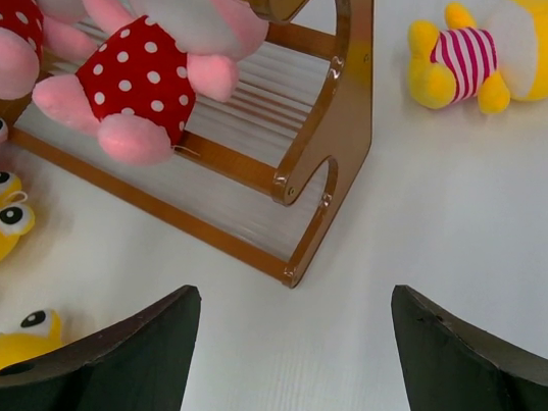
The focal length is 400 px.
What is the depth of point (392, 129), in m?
0.466
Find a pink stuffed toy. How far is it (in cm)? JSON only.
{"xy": [132, 97], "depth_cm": 26.4}
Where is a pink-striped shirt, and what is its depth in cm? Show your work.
Location: (464, 49)
Endpoints: (455, 30), (475, 94)
Size in pixels = √((475 - 455)² + (94 - 30)²) = 67 px
Actual size ≈ 7.0 cm
Depth = focal length · actual size / size in pixels = 400 · 7.0 / 67 = 41.8 cm
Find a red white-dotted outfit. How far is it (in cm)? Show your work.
Location: (136, 74)
Endpoints: (101, 47), (183, 124)
Size in pixels = √((183 - 101)² + (124 - 47)²) = 112 px
Actual size ≈ 7.5 cm
Depth = focal length · actual size / size in pixels = 400 · 7.5 / 112 = 26.8 cm
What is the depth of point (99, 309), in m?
0.452
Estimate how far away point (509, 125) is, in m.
0.445
